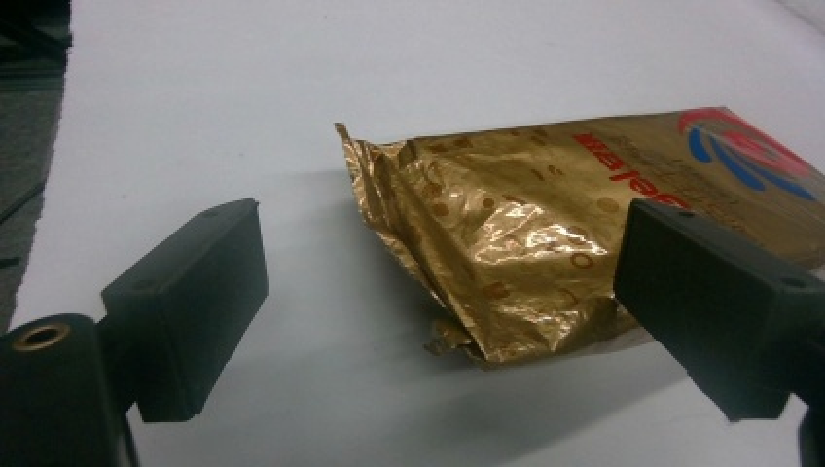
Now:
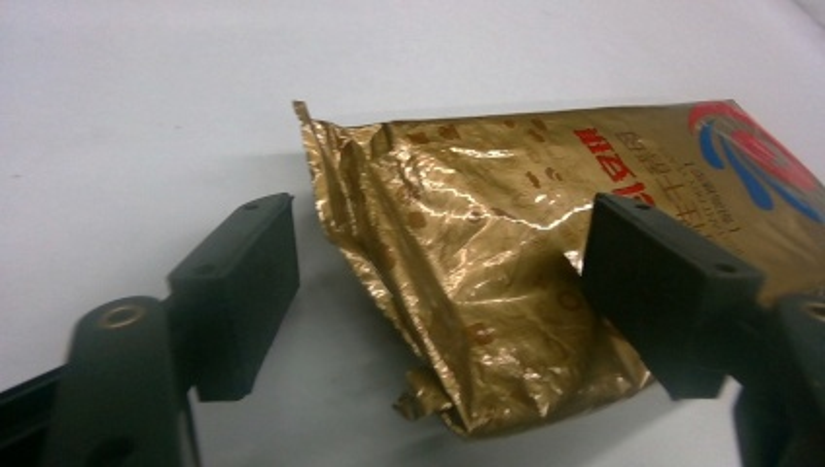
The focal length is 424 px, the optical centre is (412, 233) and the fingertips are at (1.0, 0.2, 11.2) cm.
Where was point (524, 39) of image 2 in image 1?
[531, 67]
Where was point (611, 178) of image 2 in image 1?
[608, 167]
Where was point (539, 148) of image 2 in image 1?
[542, 150]
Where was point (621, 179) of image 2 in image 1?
[617, 169]
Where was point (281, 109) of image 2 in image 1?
[322, 137]
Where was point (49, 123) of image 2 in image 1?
[145, 157]
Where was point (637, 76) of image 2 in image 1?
[639, 92]
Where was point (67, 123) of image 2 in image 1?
[157, 156]
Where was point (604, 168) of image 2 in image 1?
[601, 161]
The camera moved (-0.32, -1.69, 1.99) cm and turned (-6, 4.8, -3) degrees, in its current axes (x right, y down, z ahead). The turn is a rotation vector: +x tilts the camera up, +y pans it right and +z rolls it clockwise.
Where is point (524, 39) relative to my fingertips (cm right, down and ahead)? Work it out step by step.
Same point in image 1: (531, 67)
Lens distortion: small
Corrected for the turn = (531, 67) rotated by (6, -4.8, 3) degrees = (508, 23)
Disparity in x = 508 - 524 = -16 px
Pixels from centre = 508 - 412 = 96 px
Depth = (focal length * move right - pixels from centre * move ahead) / disparity = (424 * (-0.32) - 96 * 1.99) / (-16) = (-135.68 - 191.04) / (-16) = -326.72 / (-16) = 20.4 cm
Right of the camera = (x - centre x) * depth / focal length = (524 - 412) * 20.4 / 424 = 5.4 cm
Down from the camera = (y - centre y) * depth / focal length = (39 - 233) * 20.4 / 424 = -9.3 cm
Offset = (right, down, depth) - fingertips = (5.4, -9.3, 20.4) - (1.0, 0.2, 11.2) = (4.4, -9.5, 9.2) cm
Is that point where the fingertips would close? no
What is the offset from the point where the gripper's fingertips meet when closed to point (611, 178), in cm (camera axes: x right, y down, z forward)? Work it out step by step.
Same point in image 1: (608, 167)
Lens distortion: small
Corrected for the turn = (608, 167) rotated by (6, -4.8, 3) degrees = (574, 133)
Disparity in y = 133 - 178 = -45 px
Pixels from centre = 133 - 233 = -100 px
Depth = (focal length * move down - pixels from centre * move ahead) / disparity = (424 * (-1.69) - (-100) * 1.99) / (-45) = (-716.56 - (-199)) / (-45) = -517.56 / (-45) = 11.5 cm
Right of the camera = (x - centre x) * depth / focal length = (611 - 412) * 11.5 / 424 = 5.4 cm
Down from the camera = (y - centre y) * depth / focal length = (178 - 233) * 11.5 / 424 = -1.5 cm
Offset = (right, down, depth) - fingertips = (5.4, -1.5, 11.5) - (1.0, 0.2, 11.2) = (4.4, -1.7, 0.3) cm
Is that point where the fingertips would close? maybe
